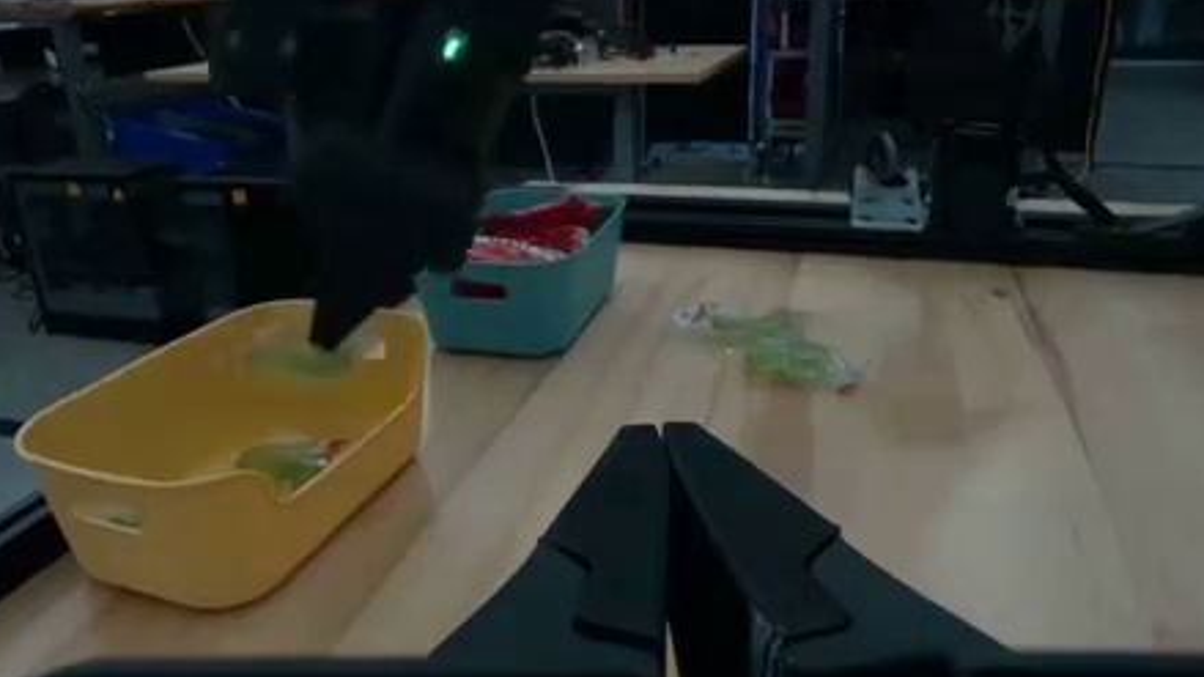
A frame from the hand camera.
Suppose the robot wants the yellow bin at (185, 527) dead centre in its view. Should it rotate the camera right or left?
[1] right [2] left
[2] left
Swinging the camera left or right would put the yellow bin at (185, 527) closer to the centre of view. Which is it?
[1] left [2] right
[1] left
